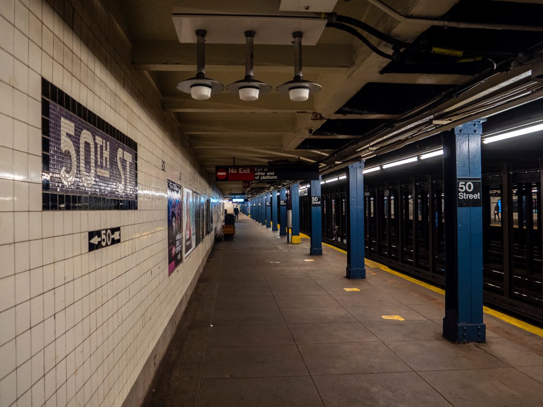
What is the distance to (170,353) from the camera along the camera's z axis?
4.97m

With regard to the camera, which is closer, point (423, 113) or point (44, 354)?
point (44, 354)

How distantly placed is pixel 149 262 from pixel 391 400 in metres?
3.13

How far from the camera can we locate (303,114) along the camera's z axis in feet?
20.0

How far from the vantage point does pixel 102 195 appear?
8.87 feet

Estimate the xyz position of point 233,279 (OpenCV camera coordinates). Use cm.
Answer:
(-110, 218, 1001)

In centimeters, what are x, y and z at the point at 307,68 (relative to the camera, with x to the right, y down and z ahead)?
(39, -146, 376)

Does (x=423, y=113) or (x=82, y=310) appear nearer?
(x=82, y=310)

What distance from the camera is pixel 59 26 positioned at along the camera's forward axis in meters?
2.20

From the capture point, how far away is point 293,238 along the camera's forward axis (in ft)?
63.9

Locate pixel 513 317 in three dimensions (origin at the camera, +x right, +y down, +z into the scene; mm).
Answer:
(4514, 2133, 6504)

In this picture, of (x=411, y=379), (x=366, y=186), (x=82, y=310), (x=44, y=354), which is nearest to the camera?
(x=44, y=354)

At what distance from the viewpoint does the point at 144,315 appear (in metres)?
4.03

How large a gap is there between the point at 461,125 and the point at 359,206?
493 centimetres

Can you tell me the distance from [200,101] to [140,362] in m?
3.60

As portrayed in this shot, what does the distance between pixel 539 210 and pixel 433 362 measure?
4.55m

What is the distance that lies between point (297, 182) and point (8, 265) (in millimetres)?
16950

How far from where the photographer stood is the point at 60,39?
2.22m

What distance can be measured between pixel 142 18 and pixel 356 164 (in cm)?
770

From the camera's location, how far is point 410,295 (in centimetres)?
807

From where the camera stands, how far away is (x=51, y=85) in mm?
2072

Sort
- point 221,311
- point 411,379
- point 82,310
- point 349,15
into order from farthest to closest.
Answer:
point 221,311
point 411,379
point 349,15
point 82,310

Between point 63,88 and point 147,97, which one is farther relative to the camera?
point 147,97
